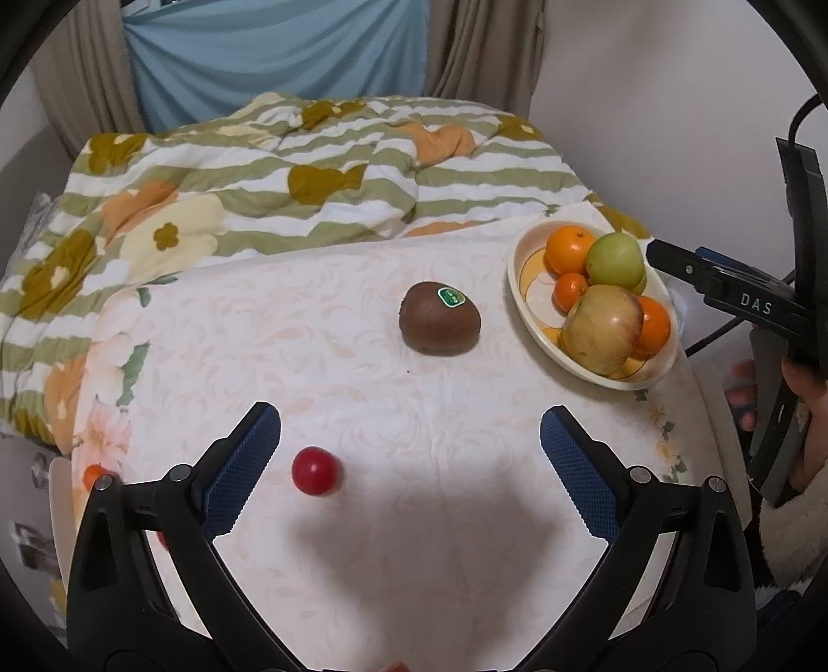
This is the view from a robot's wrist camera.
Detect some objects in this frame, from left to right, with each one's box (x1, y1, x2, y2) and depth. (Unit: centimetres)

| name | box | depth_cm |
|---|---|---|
| red cherry tomato | [291, 447, 341, 496] | 17.5 |
| brown kiwi fruit | [398, 281, 481, 354] | 22.7 |
| white bowl | [507, 221, 680, 391] | 27.4 |
| orange fruit | [545, 225, 596, 276] | 26.8 |
| orange fruit | [552, 272, 589, 314] | 25.7 |
| green pear | [586, 232, 646, 291] | 22.0 |
| orange fruit | [635, 296, 671, 357] | 22.5 |

